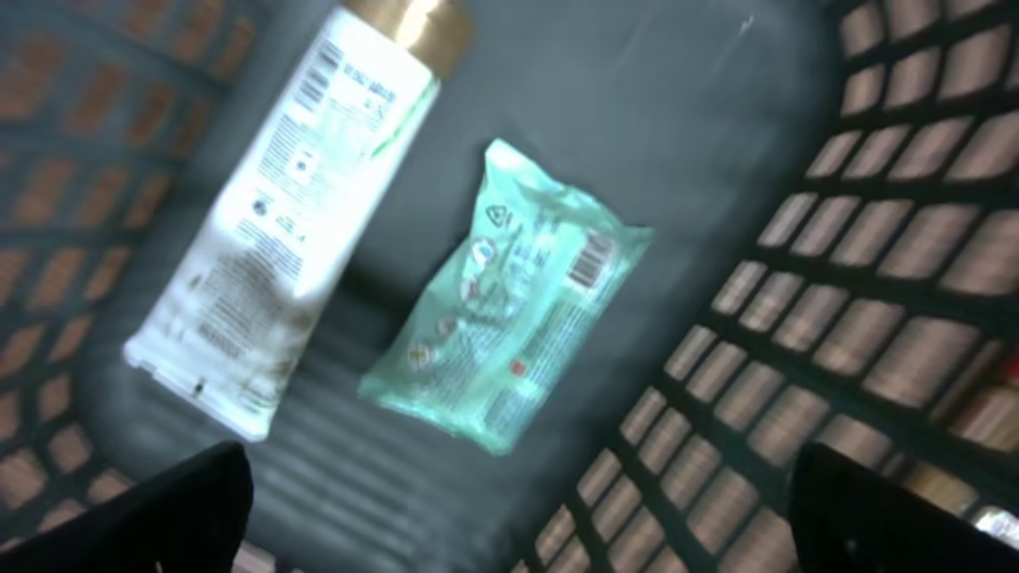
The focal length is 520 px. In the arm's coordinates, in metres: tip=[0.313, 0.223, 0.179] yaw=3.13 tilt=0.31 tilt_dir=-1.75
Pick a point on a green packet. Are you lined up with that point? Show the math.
Green packet: pixel (518, 295)
Going straight down, the gripper lands at: (493, 314)
Offset right in the image ≈ 0.012 m
Offset up in the image ≈ 0.009 m
Image right, in the arm's axes = (cos(yaw), sin(yaw)) = (cos(3.13), sin(3.13)) = (-1.000, 0.012)
Image up, in the arm's axes = (-sin(yaw), cos(yaw)) = (-0.012, -1.000)
Move = offset right × image right + offset up × image up = 0.012 × (-1.000, 0.012) + 0.009 × (-0.012, -1.000) = (-0.012, -0.009) m
Goal = tip + move = (0.313, 0.223) + (-0.012, -0.009) = (0.301, 0.214) m
Length of the move = √((-0.012)² + (-0.009)²) = 0.015 m
Lined up (within 0.02 m)? 0.015 < 0.02, so yes
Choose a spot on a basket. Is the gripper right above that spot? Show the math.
Basket: pixel (839, 323)
Going straight down, the gripper lands at: (493, 314)
Offset right in the image ≈ 0.116 m
Offset up in the image ≈ 0.011 m
Image right, in the arm's axes = (cos(yaw), sin(yaw)) = (cos(3.13), sin(3.13)) = (-1.000, 0.012)
Image up, in the arm's axes = (-sin(yaw), cos(yaw)) = (-0.012, -1.000)
Move = offset right × image right + offset up × image up = 0.116 × (-1.000, 0.012) + 0.011 × (-0.012, -1.000) = (-0.116, -0.010) m
Goal = tip + move = (0.313, 0.223) + (-0.116, -0.010) = (0.197, 0.213) m
Length of the move = √((-0.116)² + (-0.010)²) = 0.116 m
Lined up (within 0.02 m)? 0.116 ≥ 0.02, so no
